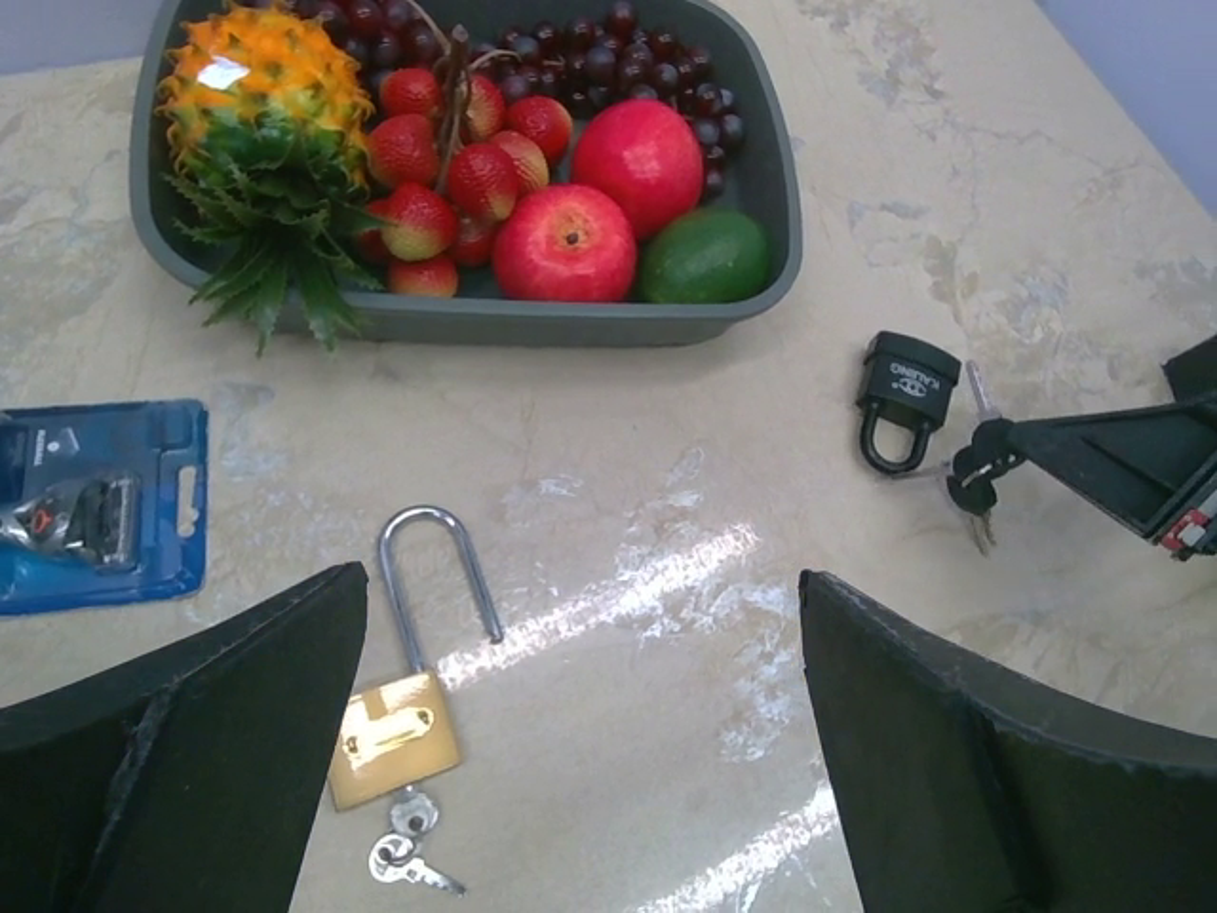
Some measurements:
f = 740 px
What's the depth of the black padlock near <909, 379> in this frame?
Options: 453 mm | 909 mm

453 mm

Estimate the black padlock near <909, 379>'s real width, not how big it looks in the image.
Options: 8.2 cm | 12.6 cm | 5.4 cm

5.4 cm

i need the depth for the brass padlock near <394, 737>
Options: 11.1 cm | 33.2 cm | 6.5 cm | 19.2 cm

33.2 cm

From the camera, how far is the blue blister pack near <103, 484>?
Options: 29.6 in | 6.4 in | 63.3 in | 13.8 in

13.8 in

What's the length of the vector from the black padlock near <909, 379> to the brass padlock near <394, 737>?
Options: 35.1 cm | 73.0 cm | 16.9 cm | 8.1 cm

35.1 cm

